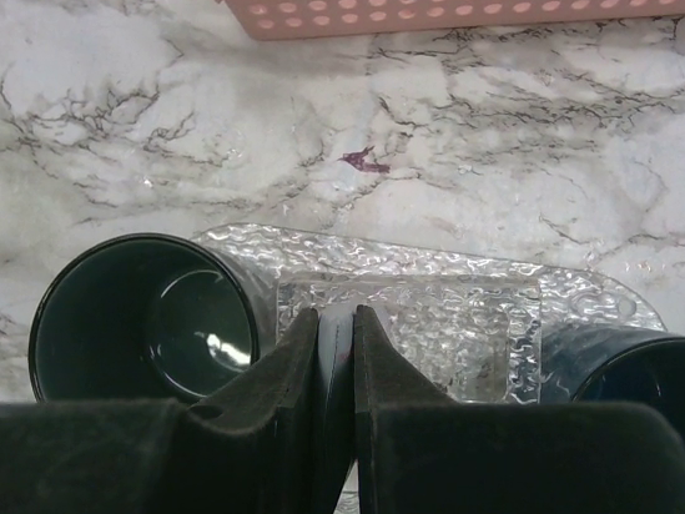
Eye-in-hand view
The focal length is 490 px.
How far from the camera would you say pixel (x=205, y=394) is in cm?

Looks like 26.2 cm.

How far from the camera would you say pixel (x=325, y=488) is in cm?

Looks like 10.3 cm.

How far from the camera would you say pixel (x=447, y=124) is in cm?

Looks like 27.2 cm.

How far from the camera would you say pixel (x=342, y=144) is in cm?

Looks like 27.6 cm.

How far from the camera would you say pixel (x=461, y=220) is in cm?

Looks like 26.9 cm.

